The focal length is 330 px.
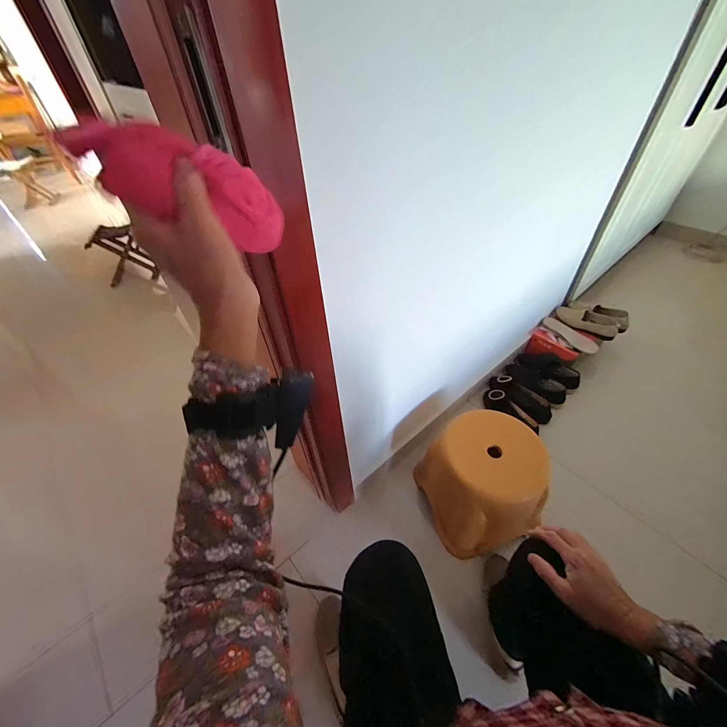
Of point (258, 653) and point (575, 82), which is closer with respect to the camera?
point (258, 653)

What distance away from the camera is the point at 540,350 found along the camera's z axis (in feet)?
4.454

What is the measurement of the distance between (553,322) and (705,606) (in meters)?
0.989

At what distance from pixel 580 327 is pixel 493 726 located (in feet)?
4.744

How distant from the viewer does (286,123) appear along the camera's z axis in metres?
0.329

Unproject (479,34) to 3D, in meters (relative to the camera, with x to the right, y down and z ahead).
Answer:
(0.419, -1.191, 1.182)

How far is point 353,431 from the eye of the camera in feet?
4.680

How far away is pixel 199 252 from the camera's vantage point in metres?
0.223

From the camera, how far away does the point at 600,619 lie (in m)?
0.382

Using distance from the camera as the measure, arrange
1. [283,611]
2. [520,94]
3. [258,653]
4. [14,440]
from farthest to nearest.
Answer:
[14,440] > [520,94] > [283,611] > [258,653]

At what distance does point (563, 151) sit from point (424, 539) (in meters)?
1.389

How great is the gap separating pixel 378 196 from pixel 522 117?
1.927ft

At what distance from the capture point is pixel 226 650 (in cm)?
19.8

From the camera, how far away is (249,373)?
0.253 m

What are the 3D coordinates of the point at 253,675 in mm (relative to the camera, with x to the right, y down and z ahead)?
(-65, 183, 192)

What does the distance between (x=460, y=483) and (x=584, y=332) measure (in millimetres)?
968

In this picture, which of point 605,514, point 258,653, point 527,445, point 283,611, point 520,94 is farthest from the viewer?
point 520,94

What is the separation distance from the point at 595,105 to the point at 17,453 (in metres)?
2.718

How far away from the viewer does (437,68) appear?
125.3 cm

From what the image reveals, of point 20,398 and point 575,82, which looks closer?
point 575,82

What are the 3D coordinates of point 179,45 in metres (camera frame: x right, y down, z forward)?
(-0.160, -0.277, 0.284)

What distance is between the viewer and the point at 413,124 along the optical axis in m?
1.335
